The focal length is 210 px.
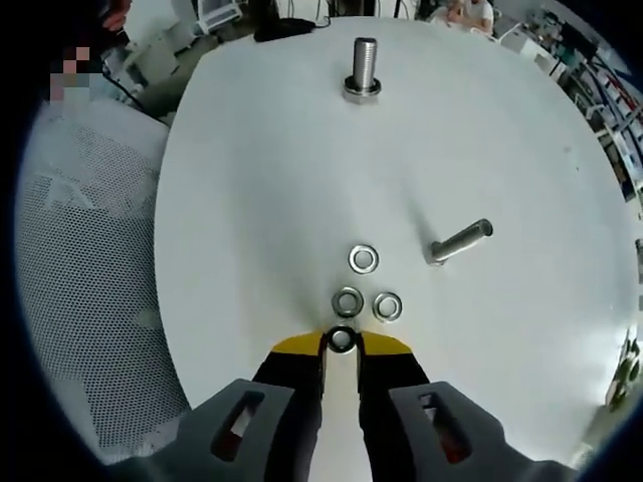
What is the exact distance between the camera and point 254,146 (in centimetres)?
16.5

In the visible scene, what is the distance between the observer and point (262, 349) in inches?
4.84

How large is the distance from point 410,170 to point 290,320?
14.2cm

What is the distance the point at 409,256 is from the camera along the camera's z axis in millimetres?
138

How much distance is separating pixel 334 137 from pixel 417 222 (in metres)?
0.10

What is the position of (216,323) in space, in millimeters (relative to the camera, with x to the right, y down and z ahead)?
(-88, 62, 127)

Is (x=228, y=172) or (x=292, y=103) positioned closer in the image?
(x=228, y=172)

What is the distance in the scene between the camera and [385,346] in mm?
88

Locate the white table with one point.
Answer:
(251, 201)

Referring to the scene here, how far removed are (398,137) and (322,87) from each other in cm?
10.3

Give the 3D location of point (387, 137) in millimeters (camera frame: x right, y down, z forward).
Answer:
(43, -88, 164)

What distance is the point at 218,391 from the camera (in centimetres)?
11.2

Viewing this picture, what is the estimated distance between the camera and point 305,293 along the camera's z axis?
133mm

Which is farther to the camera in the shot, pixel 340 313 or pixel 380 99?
pixel 380 99

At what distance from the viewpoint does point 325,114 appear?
17.3 cm

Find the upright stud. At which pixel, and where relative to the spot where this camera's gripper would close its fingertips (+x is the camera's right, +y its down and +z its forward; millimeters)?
[362,66], offset (10, -204, 10)

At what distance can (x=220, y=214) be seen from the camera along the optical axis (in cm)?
14.9

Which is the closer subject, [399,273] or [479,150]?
[399,273]
